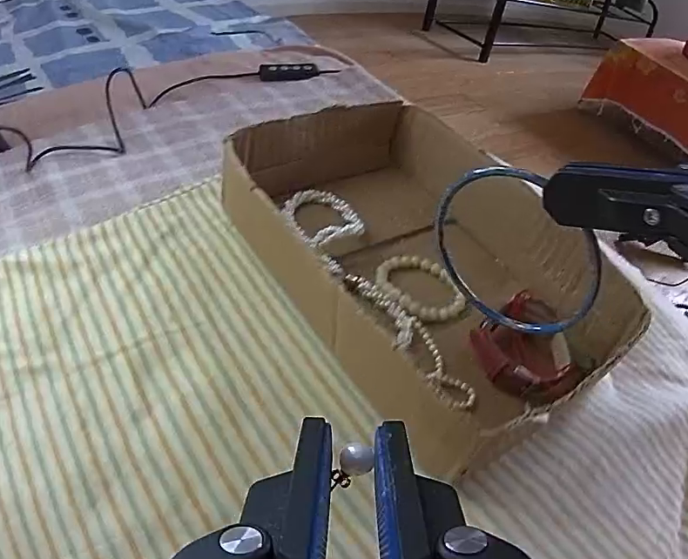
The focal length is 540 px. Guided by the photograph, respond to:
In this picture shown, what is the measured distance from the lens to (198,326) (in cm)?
29.5

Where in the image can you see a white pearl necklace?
[325,215]

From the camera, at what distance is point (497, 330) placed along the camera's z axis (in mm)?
302

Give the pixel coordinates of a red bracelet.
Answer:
[521, 350]

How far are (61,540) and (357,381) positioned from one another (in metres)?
0.171

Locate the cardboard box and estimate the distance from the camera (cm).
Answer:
(311,291), 28.5 cm

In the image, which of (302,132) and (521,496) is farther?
(302,132)

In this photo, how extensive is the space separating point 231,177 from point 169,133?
0.518 feet

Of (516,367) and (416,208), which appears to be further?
(416,208)

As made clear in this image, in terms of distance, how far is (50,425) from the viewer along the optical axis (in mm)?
234

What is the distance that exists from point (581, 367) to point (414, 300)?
4.53 inches

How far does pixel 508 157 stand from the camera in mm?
1219

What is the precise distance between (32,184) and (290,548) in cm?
39.6

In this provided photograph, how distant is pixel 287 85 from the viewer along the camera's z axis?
539 millimetres

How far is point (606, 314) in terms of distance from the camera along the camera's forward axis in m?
0.313

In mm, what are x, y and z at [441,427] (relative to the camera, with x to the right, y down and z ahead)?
(43, 64, 226)

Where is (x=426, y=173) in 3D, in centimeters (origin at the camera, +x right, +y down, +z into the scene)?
(6.5, -8.4, 41.6)

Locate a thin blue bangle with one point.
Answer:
(516, 251)

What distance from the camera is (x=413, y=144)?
417mm

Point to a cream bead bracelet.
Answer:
[421, 291]

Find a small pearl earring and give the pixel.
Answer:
(354,461)

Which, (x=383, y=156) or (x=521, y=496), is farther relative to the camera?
(x=383, y=156)

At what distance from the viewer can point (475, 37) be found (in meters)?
1.870
